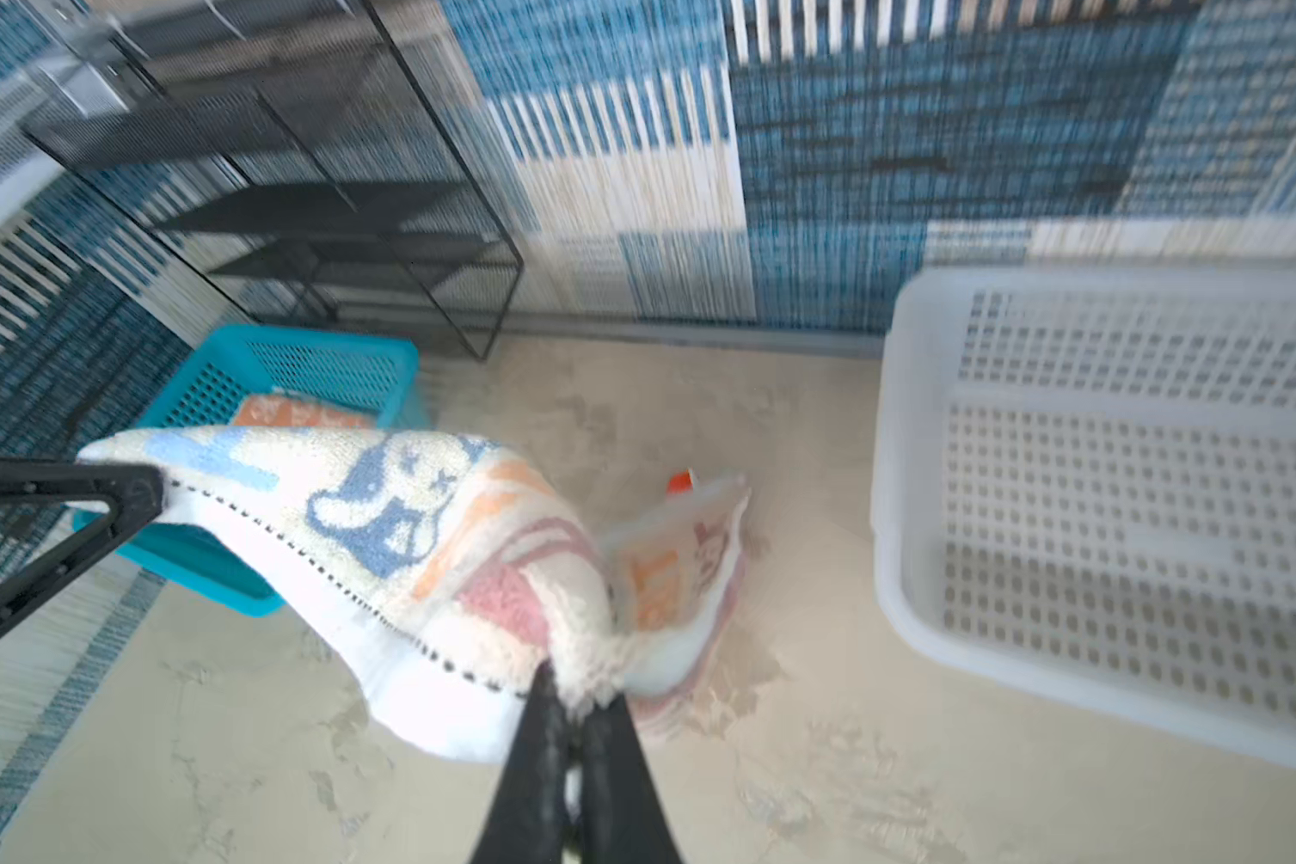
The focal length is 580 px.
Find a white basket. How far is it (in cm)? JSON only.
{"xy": [1142, 497], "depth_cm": 40.3}
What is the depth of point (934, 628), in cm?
31.5
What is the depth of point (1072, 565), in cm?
39.3
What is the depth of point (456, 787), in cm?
44.5
